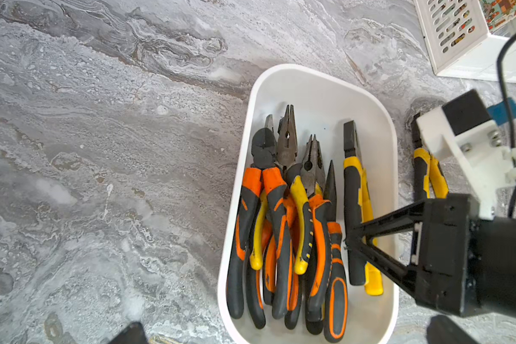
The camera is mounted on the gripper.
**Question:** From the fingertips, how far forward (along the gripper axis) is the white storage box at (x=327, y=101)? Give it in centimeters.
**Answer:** 24.5 cm or so.

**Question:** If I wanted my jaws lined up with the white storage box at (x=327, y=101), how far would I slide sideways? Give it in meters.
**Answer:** About 0.043 m to the right.

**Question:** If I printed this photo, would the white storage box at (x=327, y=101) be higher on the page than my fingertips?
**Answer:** Yes.

